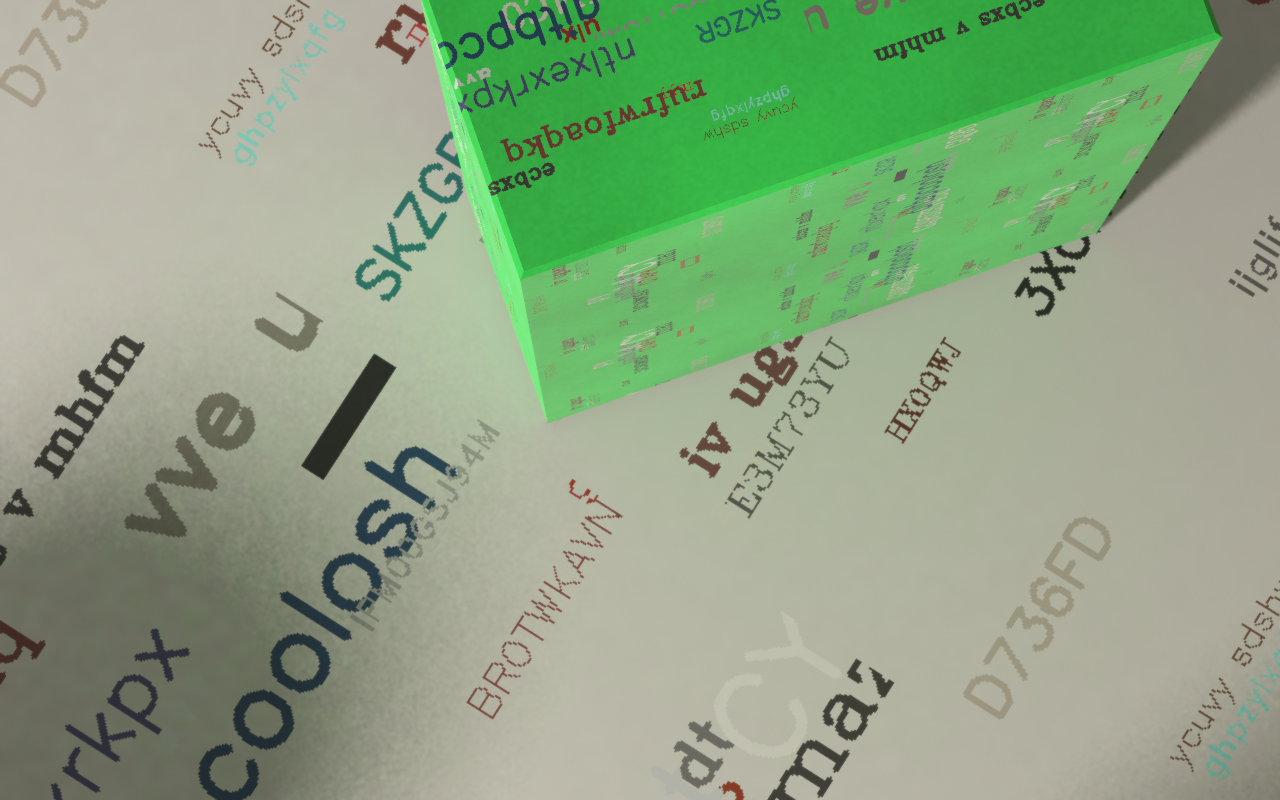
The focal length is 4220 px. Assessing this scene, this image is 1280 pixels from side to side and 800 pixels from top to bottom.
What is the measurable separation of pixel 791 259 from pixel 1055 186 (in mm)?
45

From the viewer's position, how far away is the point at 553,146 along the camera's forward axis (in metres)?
0.53

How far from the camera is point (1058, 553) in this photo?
0.68m

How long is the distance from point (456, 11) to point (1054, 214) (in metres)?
0.14

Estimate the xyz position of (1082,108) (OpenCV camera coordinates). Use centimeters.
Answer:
(5.8, -3.8, 55.1)

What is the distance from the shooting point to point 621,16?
0.53 m

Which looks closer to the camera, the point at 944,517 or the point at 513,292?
the point at 513,292

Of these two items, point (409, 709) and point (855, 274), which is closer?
point (855, 274)

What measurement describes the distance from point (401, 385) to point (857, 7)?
0.551 feet

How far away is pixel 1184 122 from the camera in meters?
0.69

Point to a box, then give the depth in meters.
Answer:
[783,159], 0.531 meters

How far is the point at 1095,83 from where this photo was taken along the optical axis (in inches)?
21.07

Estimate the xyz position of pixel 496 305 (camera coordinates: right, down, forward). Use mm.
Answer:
(-23, -15, 683)

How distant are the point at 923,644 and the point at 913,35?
0.17 meters

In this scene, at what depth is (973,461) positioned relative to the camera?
0.68 meters

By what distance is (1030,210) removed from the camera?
2.067 feet

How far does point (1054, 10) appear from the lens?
53.4 centimetres

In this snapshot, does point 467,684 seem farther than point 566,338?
Yes
